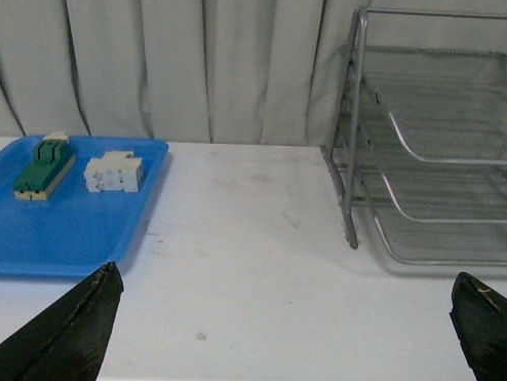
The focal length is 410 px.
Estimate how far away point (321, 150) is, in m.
0.750
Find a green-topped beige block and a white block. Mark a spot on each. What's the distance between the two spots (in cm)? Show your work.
Green-topped beige block: at (43, 169), depth ≈ 60.7 cm
White block: at (115, 174), depth ≈ 59.5 cm
Offset across the image ≈ 11.2 cm
Depth offset = 60.7 − 59.5 = 1.2 cm
Distance = √(offset across the image² + depth offset²) = √(11.2² + 1.2²) = 11.3 cm
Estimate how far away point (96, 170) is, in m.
0.595
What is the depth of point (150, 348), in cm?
38.2
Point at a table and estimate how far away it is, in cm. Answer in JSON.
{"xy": [243, 270], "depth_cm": 47.6}
